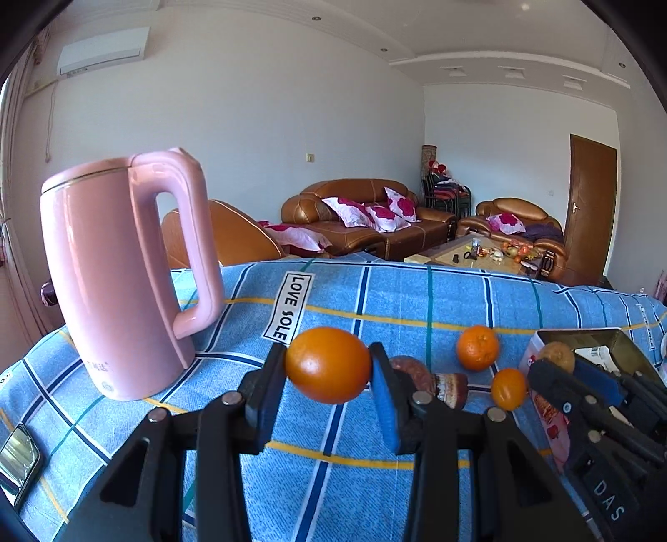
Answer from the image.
Suppose the pink kettle and the small orange at (x=508, y=386) swapped spots. In the image, which side of the pink kettle would the small orange at (x=508, y=386) then be on: left or right?
A. right B. left
B. left
If the camera turned away from the pink kettle by mistake, from which edge of the view would the pink kettle leave, left or right?
A. left B. right
A. left
Were both items moved onto the same ray from the camera without changing their distances, which would be the occluder, the large orange at (x=327, y=362) or the pink kettle?
A. the pink kettle B. the large orange
B. the large orange
With x increasing toward the image's left edge, which of the large orange at (x=327, y=362) or the small orange at (x=508, y=386) has the larger x?
A. the small orange B. the large orange
B. the large orange
Switching sharp focus from the large orange at (x=327, y=362) to the pink kettle, should the focus distance move farther or nearer?
A. farther B. nearer
A. farther
